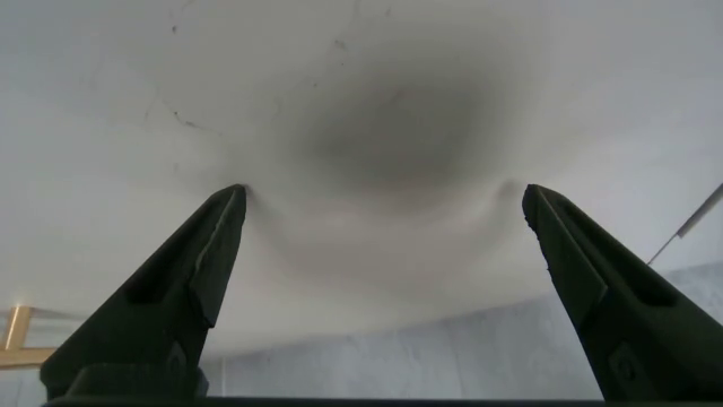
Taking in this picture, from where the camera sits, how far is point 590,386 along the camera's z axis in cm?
50.9

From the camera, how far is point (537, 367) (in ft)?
1.772

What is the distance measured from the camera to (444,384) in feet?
1.961

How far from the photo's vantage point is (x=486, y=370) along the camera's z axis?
1.885 ft

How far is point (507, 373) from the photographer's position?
558 millimetres

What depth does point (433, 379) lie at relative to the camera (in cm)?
60.1
